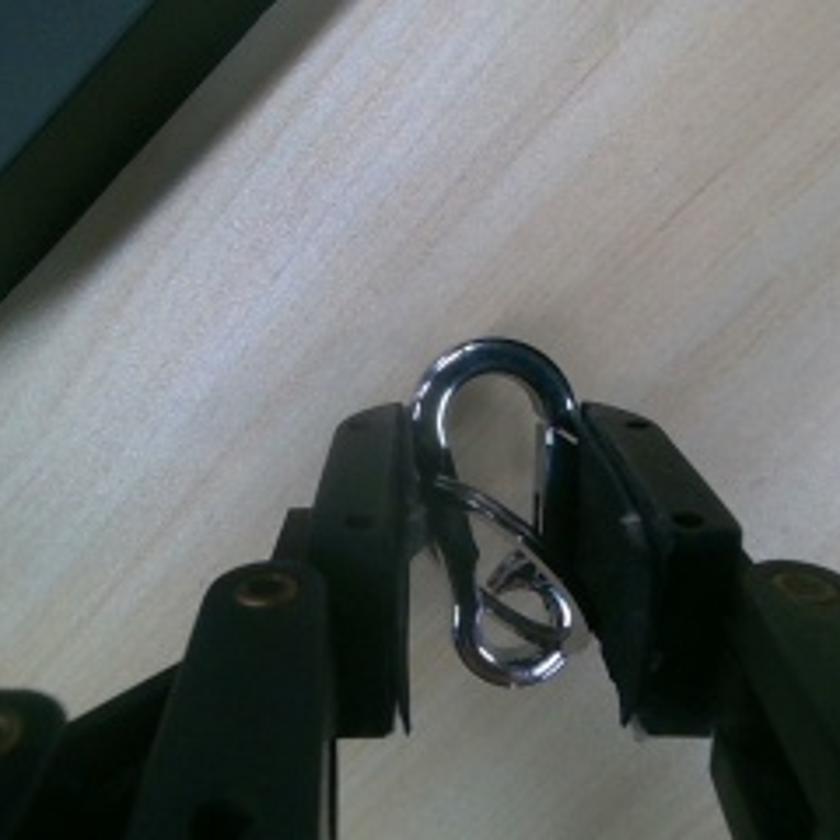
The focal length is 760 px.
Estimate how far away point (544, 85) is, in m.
0.118
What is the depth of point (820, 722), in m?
0.056
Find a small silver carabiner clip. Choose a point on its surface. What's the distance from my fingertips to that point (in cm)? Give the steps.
Where the fingertips would meet: at (485, 470), depth ≈ 11.4 cm
Small silver carabiner clip: at (519, 663), depth ≈ 9.8 cm
Ahead = object depth − fingertip depth = 9.8 − 11.4 = -1.6 cm
Right of the fingertips ≈ 0.3 cm
Down from the fingertips ≈ 2.4 cm
Distance = √(ahead² + right² + down²) = √((-1.6)² + 0.3² + 2.4²) = 2.9 cm
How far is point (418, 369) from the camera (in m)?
0.124
